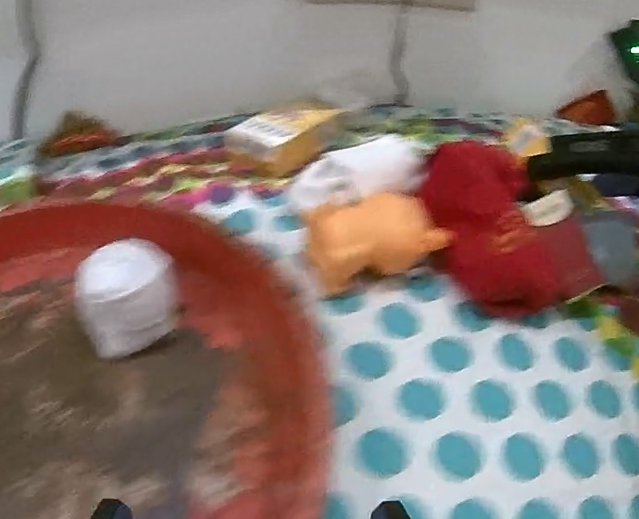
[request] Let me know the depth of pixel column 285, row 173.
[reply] 382 millimetres
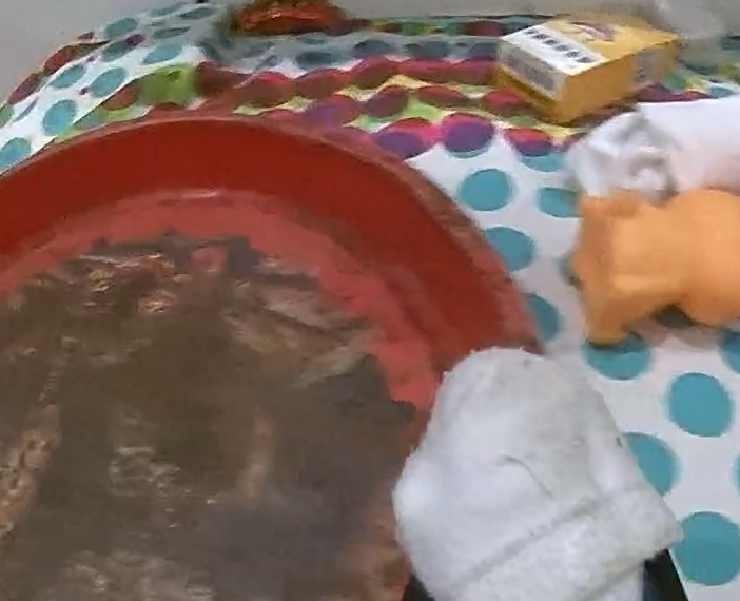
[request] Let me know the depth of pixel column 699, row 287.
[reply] 189 millimetres
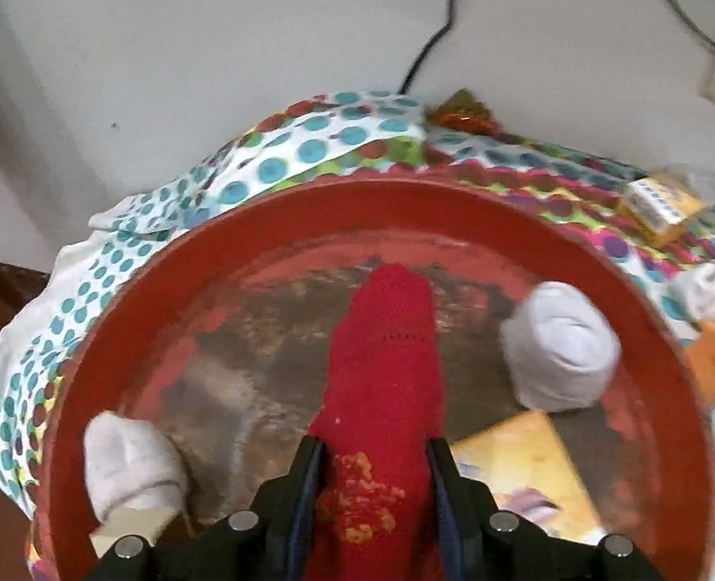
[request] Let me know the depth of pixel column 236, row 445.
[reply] 168 millimetres
